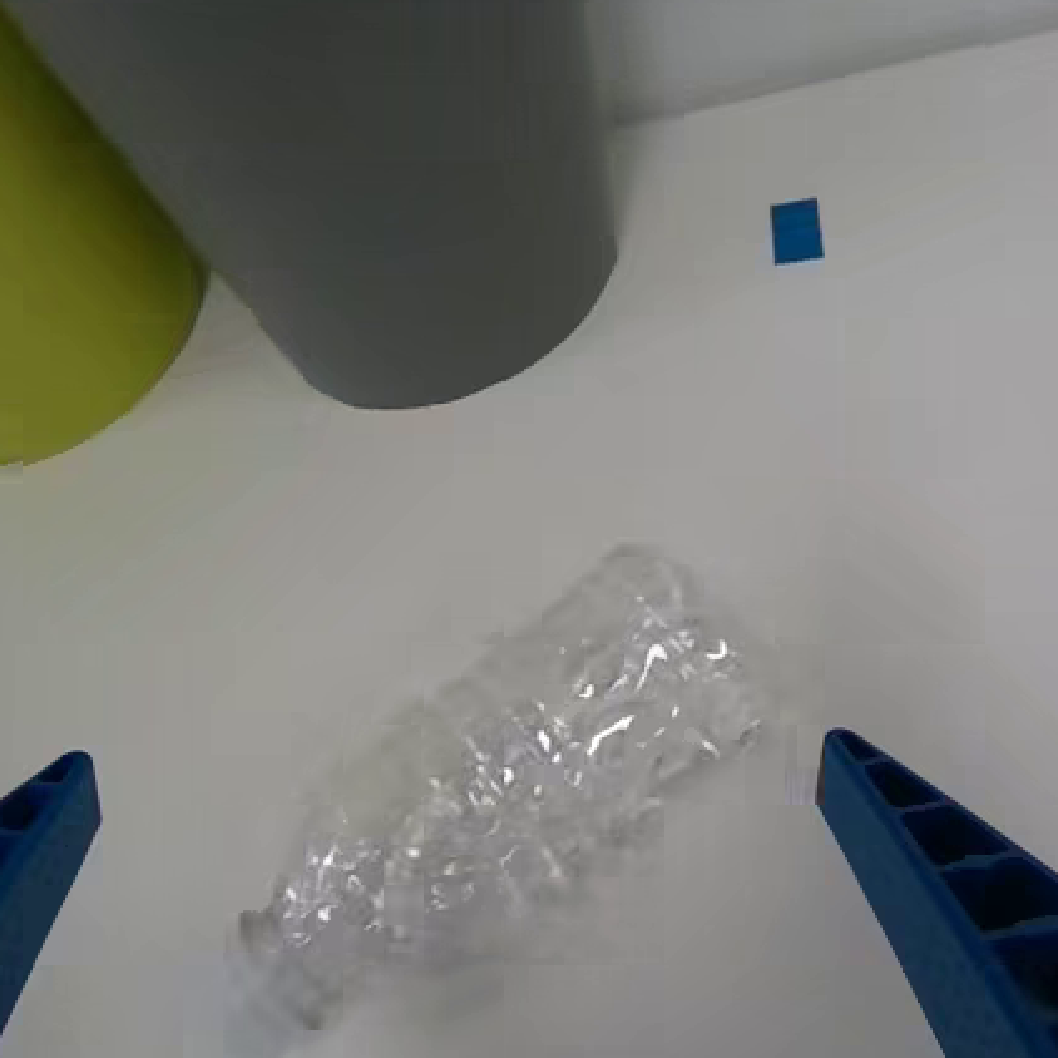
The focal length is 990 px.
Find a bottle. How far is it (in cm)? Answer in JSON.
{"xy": [515, 788], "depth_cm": 27.5}
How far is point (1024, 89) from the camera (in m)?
0.400
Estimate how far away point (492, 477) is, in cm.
36.3
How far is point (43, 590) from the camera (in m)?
0.404
